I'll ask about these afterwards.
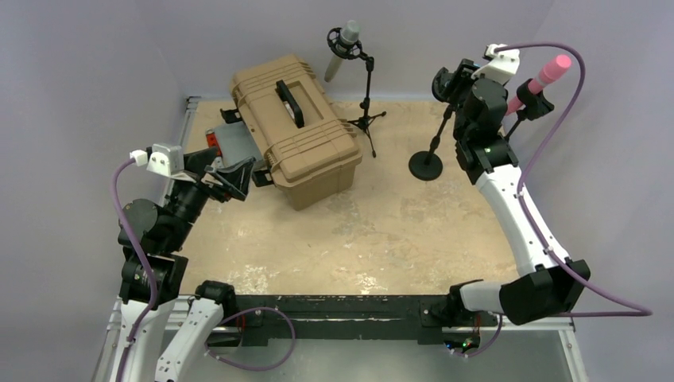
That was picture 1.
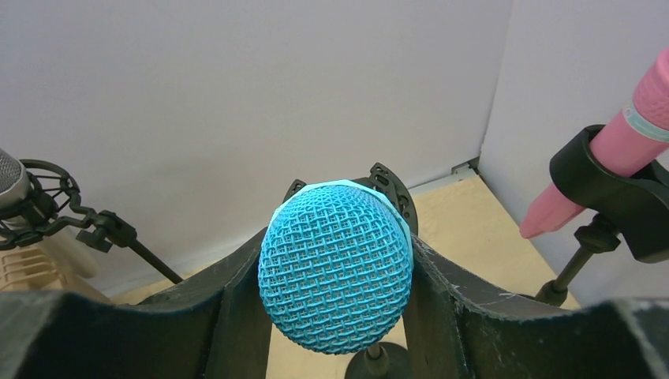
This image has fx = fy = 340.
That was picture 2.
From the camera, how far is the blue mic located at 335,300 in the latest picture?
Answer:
9.5 centimetres
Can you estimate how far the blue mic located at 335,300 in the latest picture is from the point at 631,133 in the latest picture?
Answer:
21.4 centimetres
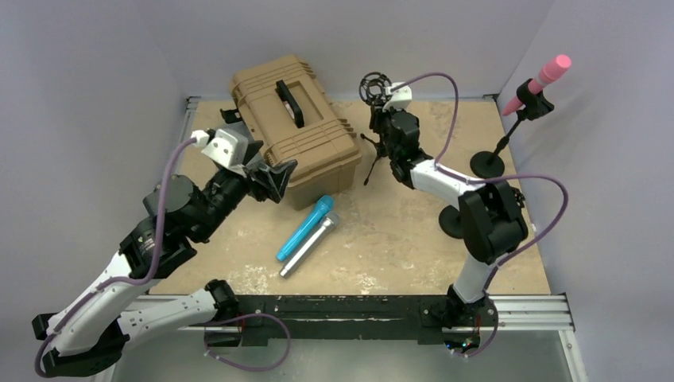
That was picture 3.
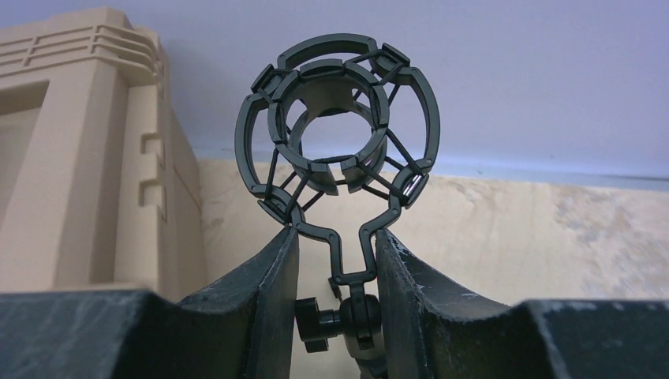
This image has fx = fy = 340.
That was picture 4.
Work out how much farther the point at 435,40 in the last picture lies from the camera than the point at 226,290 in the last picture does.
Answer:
26.9 centimetres
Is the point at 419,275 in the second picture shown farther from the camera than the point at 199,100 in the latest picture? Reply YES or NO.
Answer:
NO
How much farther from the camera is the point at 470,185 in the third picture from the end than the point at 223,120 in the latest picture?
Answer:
17.4 centimetres
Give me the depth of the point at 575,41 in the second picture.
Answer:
39.0 centimetres
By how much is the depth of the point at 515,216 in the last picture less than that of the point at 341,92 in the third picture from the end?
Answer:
8.4 centimetres
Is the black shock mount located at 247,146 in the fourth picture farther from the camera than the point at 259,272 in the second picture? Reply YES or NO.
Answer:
YES
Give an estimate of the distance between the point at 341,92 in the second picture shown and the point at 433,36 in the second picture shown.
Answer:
14.5 centimetres
